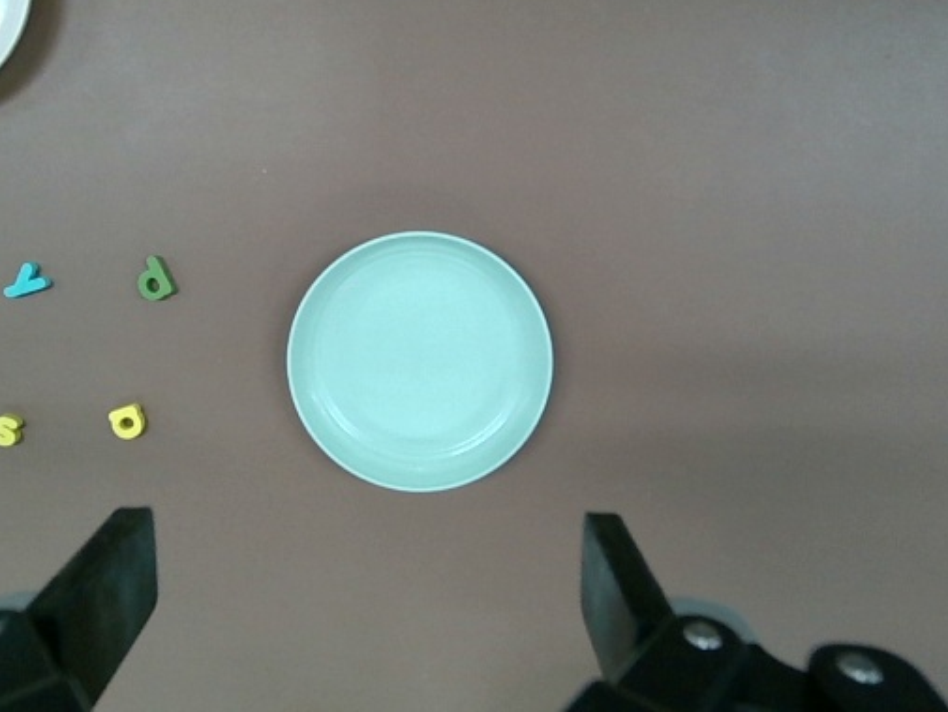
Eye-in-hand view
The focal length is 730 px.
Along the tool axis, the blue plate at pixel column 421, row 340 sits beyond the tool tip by 40 cm.
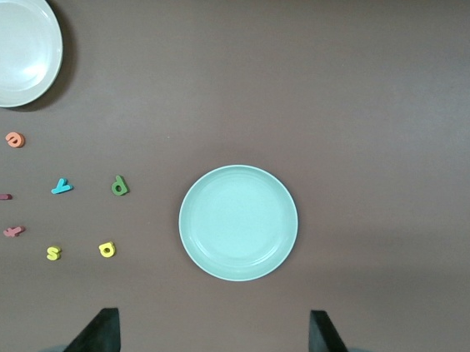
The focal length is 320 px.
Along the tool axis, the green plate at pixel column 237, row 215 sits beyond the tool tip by 39 cm.
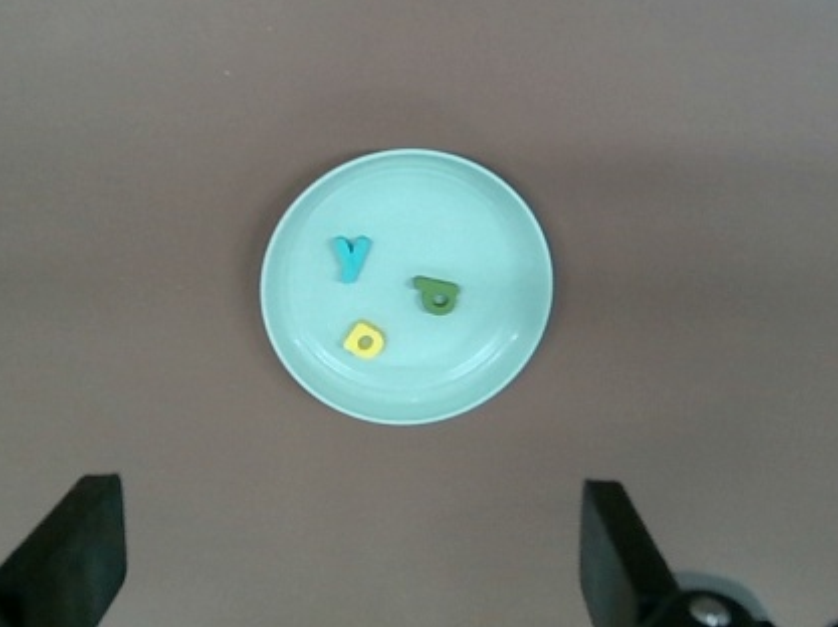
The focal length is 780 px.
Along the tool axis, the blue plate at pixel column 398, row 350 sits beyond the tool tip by 39 cm.
